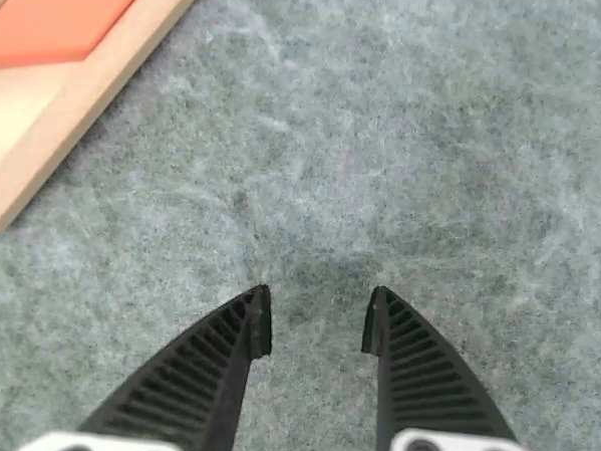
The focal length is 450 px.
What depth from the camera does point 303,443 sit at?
152 millimetres

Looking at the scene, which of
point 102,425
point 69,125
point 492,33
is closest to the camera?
point 102,425

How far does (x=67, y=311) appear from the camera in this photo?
0.14 metres

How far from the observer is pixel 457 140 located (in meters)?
0.16

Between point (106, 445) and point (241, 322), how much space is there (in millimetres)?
46

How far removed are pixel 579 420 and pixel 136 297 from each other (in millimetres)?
166

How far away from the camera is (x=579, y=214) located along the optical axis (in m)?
0.17

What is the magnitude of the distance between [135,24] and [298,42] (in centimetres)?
5.0

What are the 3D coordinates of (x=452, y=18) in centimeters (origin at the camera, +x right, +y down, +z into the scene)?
(5.3, -7.2, 15.8)

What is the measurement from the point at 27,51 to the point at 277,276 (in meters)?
0.10

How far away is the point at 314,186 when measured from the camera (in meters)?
0.15

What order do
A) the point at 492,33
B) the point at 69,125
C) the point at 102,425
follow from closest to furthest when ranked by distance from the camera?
the point at 102,425, the point at 69,125, the point at 492,33

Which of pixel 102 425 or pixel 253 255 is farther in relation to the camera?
pixel 253 255

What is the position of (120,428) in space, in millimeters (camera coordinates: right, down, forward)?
(-31, 35, 78)

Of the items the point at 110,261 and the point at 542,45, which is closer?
the point at 110,261

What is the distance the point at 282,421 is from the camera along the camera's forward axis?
0.15 m

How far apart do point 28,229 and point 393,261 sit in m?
0.12

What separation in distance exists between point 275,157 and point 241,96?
0.87 inches

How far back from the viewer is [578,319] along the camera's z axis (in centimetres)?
16.7

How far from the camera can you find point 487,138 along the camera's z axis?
0.528 feet

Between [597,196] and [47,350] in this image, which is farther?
[597,196]

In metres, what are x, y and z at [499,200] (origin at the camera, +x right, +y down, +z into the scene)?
(0.071, -0.009, 0.162)

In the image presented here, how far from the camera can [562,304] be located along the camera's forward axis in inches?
6.52
